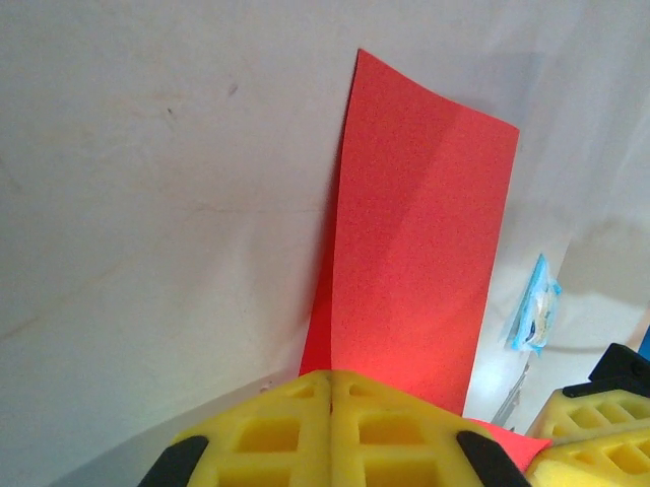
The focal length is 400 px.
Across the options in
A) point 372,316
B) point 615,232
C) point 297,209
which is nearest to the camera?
point 297,209

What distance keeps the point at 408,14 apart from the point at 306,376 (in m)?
0.085

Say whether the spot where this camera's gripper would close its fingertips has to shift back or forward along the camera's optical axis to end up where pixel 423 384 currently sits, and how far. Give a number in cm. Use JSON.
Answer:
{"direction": "forward", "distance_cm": 6.3}

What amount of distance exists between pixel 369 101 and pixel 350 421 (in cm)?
6.6

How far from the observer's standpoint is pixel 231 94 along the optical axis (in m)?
0.062

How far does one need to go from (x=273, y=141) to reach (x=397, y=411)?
5.3 centimetres

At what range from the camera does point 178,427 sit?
2.93 inches

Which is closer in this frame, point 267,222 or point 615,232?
point 267,222

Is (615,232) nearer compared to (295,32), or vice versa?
(295,32)

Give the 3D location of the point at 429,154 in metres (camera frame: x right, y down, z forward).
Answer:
(0.030, -0.026, 0.117)

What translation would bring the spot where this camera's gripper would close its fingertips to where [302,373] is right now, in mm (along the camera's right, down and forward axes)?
(-8, -1, 8)

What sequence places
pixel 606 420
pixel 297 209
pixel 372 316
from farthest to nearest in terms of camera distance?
pixel 606 420 > pixel 372 316 > pixel 297 209

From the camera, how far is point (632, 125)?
556 mm

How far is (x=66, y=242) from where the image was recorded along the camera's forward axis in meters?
0.050

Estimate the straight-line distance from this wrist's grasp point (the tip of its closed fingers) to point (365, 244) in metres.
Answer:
0.037

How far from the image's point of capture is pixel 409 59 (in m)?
0.097

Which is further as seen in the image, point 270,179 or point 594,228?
point 594,228

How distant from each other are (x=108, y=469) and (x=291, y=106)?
0.227 ft

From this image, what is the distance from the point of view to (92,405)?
0.194 ft

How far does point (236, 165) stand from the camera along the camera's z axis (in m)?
0.066

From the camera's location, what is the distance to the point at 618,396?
0.536ft

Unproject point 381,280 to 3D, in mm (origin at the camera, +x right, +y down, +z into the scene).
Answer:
(16, 11, 115)

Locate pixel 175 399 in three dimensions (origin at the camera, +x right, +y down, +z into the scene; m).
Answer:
(-0.027, 0.028, 0.072)

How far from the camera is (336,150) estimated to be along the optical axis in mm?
86

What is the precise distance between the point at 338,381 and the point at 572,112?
290 mm

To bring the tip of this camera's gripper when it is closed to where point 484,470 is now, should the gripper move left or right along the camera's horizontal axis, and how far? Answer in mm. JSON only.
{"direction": "right", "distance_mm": 21}
